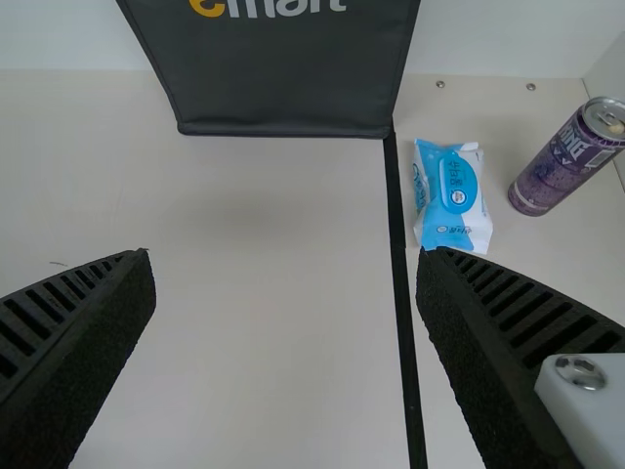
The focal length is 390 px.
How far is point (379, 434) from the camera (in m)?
0.386
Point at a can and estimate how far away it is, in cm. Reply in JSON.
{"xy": [591, 137], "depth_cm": 36.2}
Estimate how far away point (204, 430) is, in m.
0.384
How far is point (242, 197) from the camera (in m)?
0.498
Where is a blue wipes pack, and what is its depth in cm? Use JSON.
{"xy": [452, 212], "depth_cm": 43.7}
